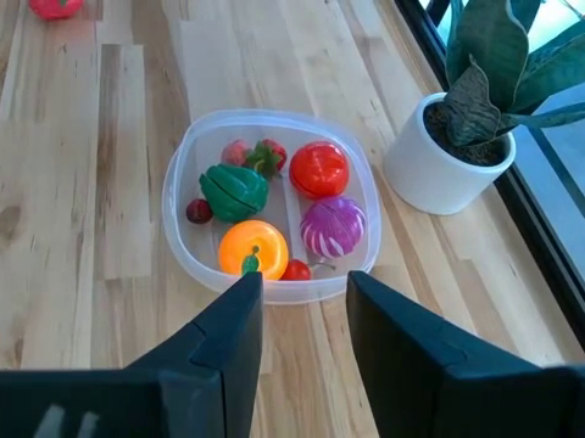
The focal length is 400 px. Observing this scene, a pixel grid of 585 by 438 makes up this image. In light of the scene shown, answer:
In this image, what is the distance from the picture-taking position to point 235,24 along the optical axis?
49.2 cm

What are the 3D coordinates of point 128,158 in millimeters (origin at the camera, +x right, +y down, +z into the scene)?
(-151, -56, 357)

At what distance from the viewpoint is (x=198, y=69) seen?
43.7 centimetres

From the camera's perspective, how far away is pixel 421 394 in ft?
0.216

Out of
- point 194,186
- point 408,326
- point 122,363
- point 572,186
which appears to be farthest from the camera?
point 572,186

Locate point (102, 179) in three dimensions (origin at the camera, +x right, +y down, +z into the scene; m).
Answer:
(-0.168, -0.035, 0.341)

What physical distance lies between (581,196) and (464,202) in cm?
207.4

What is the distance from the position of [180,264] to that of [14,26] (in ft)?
1.102

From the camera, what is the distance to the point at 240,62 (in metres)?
0.458

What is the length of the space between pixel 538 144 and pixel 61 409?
255.7 cm

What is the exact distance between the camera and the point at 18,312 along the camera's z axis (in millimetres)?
273

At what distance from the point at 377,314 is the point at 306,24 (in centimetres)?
51.9

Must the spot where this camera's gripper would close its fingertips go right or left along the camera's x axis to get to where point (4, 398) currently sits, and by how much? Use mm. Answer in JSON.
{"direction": "left", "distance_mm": 31}

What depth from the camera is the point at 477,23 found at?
0.260 meters

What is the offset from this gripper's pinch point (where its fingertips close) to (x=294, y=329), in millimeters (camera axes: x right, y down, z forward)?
(-4, 68, 203)

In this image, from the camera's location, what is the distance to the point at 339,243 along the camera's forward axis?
0.316m

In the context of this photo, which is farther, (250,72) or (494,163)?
(250,72)

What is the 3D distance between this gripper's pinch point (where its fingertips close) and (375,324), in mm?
29

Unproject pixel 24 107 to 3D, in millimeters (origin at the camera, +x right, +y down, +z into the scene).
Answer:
(-253, -106, 360)

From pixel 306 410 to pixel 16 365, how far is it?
20.3 centimetres

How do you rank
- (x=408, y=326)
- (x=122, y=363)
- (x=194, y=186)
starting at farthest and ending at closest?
(x=194, y=186), (x=122, y=363), (x=408, y=326)

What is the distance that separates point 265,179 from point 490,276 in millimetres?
232

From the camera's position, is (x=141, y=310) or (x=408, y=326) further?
(x=141, y=310)

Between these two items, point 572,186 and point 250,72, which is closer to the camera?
point 250,72

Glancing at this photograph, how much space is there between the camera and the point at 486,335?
35.3 cm

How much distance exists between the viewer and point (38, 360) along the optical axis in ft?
0.857

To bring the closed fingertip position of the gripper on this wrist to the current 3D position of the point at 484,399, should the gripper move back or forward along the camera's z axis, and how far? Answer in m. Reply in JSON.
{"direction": "back", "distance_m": 0.060}
